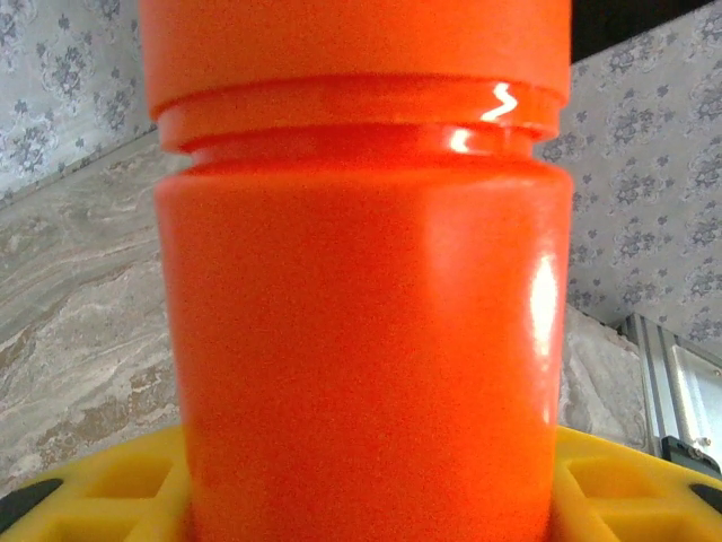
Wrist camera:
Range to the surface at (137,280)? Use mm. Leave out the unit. 420
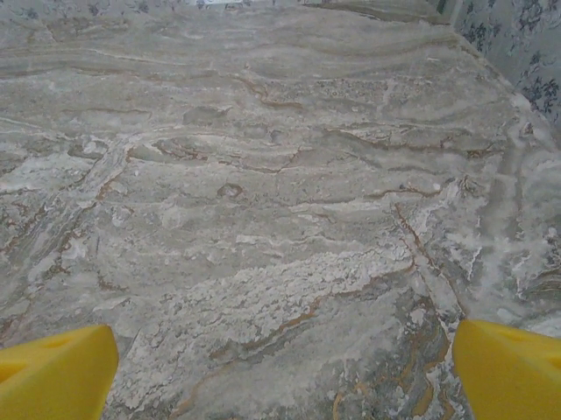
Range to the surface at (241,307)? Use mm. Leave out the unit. 159
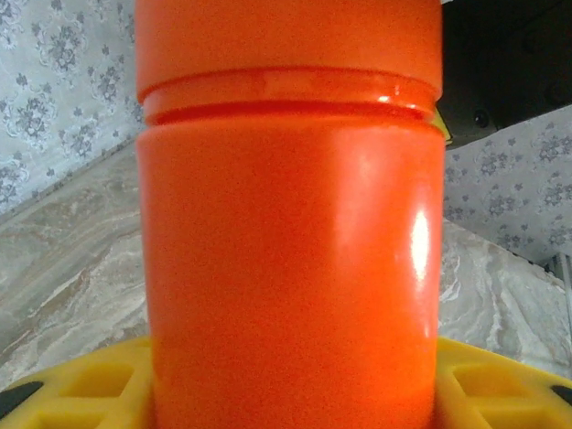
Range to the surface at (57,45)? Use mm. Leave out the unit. 396
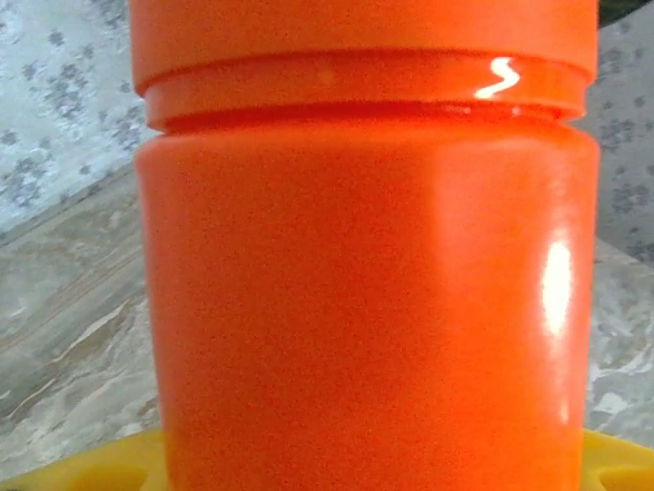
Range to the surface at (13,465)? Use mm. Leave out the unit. 332
